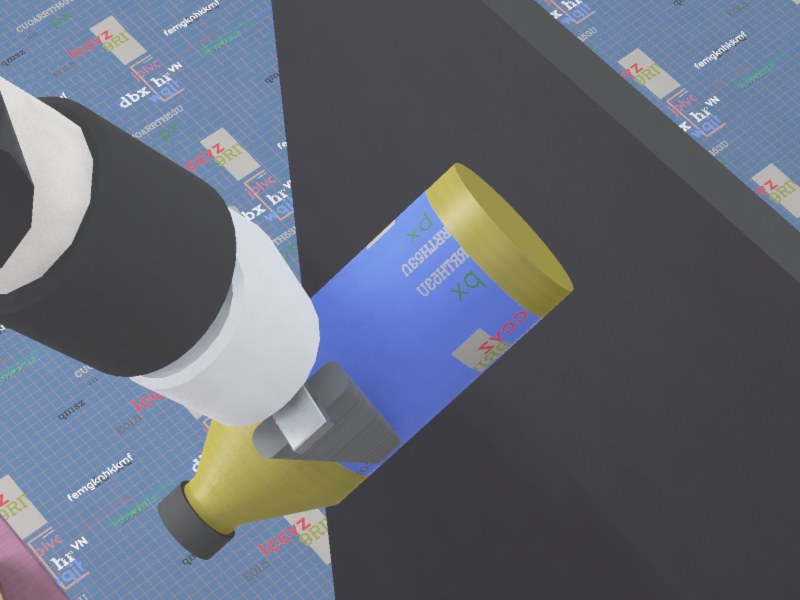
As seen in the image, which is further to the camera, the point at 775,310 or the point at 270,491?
the point at 775,310

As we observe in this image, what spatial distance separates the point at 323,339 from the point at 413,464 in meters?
0.76

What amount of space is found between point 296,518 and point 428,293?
133.0 centimetres

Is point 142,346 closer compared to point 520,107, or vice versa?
point 142,346

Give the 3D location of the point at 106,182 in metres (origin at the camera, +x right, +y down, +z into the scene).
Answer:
(-0.091, -0.036, 0.678)

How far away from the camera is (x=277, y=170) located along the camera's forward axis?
2.35 meters

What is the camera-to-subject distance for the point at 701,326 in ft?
3.56

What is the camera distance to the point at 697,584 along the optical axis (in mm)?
1273

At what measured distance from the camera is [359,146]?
131.5 centimetres

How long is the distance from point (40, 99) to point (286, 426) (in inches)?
5.75

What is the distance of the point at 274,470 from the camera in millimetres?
827

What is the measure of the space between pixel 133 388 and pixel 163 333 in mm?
1500

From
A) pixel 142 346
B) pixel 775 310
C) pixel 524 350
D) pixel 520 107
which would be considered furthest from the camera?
pixel 524 350

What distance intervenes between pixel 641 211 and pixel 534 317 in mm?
258

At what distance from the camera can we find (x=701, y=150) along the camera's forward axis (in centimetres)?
102.5

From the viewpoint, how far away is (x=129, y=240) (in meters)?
0.69

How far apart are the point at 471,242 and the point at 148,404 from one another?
1420 millimetres

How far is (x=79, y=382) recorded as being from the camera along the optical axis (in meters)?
2.21

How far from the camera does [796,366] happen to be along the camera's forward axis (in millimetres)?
1028

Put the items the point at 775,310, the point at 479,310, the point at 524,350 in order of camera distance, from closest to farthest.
the point at 479,310 → the point at 775,310 → the point at 524,350

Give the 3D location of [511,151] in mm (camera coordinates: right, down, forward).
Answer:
(58, -78, 1148)

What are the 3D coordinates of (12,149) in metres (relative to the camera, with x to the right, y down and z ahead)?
(-0.109, -0.042, 0.615)

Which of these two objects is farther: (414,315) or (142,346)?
(414,315)
